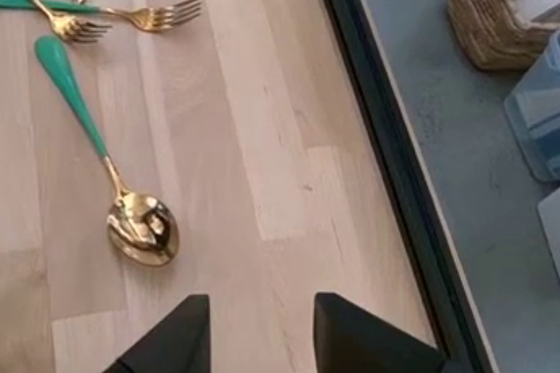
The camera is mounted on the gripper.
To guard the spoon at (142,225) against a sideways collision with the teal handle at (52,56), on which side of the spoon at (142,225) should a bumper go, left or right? left
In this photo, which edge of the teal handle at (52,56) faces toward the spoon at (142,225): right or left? right
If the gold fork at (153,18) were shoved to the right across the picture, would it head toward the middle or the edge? the middle
